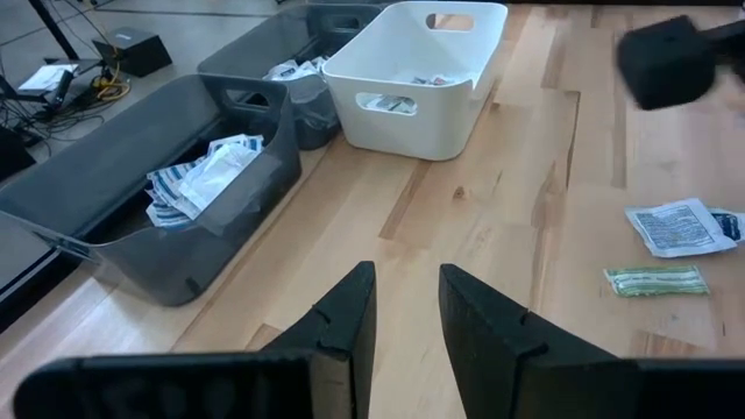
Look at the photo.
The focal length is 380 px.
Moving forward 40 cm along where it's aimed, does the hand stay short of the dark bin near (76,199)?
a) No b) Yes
a
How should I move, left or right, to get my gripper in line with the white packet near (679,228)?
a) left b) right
b
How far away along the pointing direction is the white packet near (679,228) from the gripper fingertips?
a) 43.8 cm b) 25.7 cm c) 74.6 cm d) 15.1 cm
d
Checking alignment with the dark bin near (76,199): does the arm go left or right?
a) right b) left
b
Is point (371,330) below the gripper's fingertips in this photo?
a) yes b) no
a
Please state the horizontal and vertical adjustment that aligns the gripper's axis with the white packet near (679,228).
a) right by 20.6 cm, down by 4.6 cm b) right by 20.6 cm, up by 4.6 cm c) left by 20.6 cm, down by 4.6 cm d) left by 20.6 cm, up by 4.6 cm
a
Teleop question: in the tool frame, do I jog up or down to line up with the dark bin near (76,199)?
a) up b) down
b
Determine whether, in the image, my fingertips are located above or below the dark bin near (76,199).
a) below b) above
a
